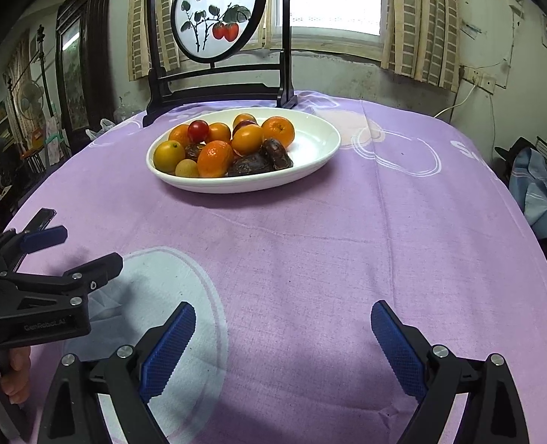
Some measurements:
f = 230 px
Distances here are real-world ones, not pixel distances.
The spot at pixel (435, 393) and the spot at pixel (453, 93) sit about 121.1 cm from each other.
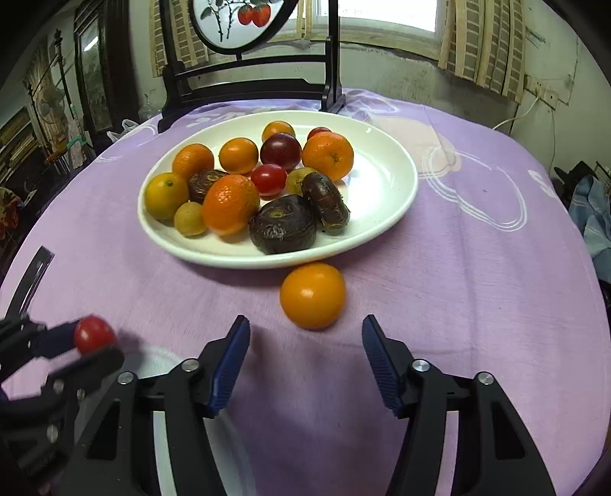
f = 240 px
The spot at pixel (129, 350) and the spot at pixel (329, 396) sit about 13.7 cm from each other.
